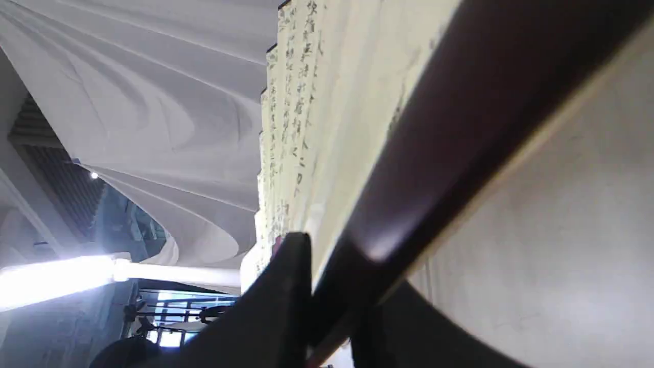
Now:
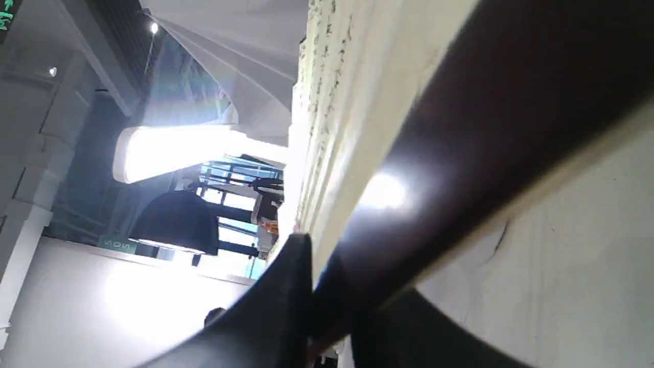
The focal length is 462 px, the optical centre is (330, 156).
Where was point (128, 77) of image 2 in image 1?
[69, 226]
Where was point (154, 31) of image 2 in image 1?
[95, 177]
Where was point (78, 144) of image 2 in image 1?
hidden
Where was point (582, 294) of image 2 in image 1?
hidden
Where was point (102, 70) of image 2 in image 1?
[40, 223]
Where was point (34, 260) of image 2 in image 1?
out of view
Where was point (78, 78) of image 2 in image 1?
[15, 235]
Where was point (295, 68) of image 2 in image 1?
[226, 192]
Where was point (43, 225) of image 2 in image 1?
out of view
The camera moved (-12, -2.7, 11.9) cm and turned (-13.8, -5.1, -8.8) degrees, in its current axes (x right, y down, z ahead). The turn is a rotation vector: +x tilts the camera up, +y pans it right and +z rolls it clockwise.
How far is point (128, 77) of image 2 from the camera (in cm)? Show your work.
Same point in image 1: (69, 226)
Lens distortion: small
With the camera's turn undone = (69, 226) rotated by (13.8, 5.1, 8.8) degrees = (121, 78)
Disparity in x = 121 - 128 = -7 px, too small to triangulate
Depth by eye ~ 474.6 cm
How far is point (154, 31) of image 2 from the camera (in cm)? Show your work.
Same point in image 1: (95, 177)
Lens distortion: small
With the camera's turn undone = (95, 177) rotated by (13.8, 5.1, 8.8) degrees = (147, 33)
Disparity in x = 147 - 154 = -7 px, too small to triangulate
Depth by eye ~ 496.9 cm
